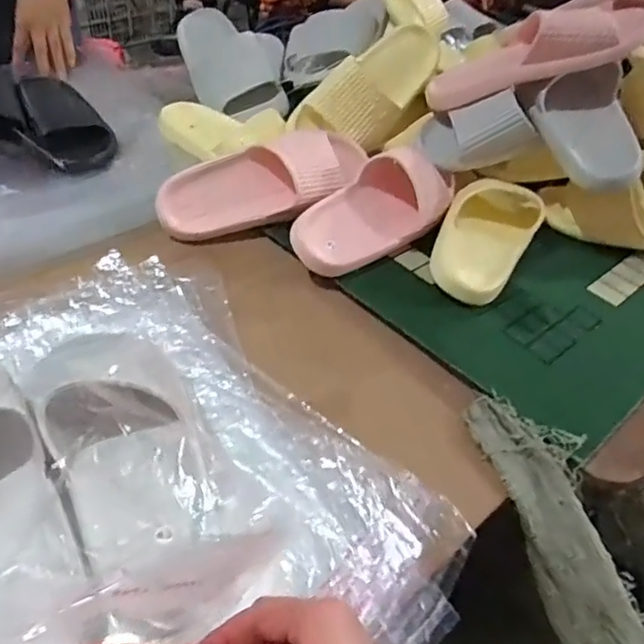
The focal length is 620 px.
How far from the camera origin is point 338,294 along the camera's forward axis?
0.674 metres

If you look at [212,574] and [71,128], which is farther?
[71,128]

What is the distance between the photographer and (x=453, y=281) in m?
0.685

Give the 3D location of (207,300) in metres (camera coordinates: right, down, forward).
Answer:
(-0.118, -0.022, 0.644)

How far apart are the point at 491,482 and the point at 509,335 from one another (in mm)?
180

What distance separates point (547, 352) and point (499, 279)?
11.1cm

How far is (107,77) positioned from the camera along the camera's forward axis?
98.8 centimetres

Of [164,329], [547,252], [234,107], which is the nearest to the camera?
[164,329]

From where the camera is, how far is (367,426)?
553 mm

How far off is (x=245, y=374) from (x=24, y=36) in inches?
30.30

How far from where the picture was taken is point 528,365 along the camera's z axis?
645 millimetres

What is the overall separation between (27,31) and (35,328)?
650 mm

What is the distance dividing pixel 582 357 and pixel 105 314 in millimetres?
509

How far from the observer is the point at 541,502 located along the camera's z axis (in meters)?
0.538

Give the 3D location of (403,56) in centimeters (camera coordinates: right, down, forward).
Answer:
(11.4, -37.3, 86.4)

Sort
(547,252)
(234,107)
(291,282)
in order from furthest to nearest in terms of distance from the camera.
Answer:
(234,107), (547,252), (291,282)

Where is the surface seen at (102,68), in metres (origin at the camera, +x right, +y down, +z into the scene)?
(-0.356, -0.411, 1.001)

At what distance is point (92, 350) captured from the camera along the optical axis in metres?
0.556

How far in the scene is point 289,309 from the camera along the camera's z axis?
2.100 ft

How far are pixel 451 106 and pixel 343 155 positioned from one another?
16.3cm

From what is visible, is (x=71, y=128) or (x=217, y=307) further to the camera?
(x=71, y=128)

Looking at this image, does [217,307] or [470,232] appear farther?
[470,232]

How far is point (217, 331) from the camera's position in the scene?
0.615 metres
